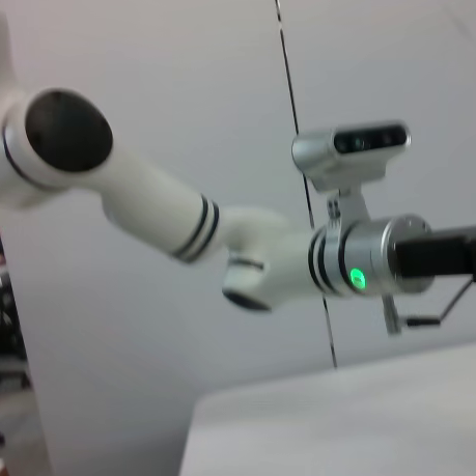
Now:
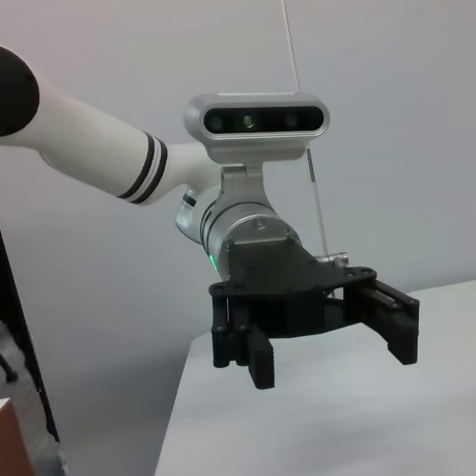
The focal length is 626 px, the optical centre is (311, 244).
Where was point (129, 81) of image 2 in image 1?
[145, 152]
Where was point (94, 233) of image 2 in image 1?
[105, 296]
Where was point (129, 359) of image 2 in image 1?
[133, 421]
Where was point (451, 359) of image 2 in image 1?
[454, 424]
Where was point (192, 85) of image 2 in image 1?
[204, 156]
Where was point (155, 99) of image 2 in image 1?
[169, 168]
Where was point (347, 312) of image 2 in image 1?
moved
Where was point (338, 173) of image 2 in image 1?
hidden
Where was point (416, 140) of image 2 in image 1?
[416, 209]
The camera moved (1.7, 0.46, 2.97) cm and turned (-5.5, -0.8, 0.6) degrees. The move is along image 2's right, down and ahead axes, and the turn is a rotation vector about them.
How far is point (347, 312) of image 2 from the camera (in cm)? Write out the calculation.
Same point in image 1: it moved, so can't triangulate
Estimated depth ≈ 36.7 cm
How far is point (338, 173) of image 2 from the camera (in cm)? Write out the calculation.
Same point in image 1: hidden, so can't triangulate
Estimated depth ≈ 83.1 cm
